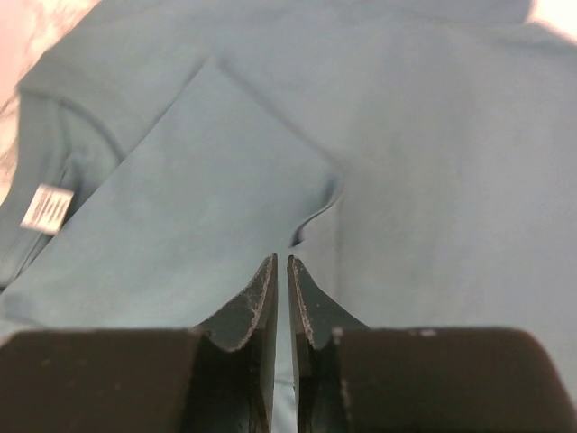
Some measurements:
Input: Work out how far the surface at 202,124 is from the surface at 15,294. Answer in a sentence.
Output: Between the surface at 202,124 and the surface at 15,294, the distance is 0.168m.
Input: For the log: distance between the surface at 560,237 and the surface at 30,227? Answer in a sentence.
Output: A straight line from the surface at 560,237 to the surface at 30,227 would be 0.374m long.
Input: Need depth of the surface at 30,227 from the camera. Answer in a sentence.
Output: The image puts the surface at 30,227 at a depth of 0.232m.
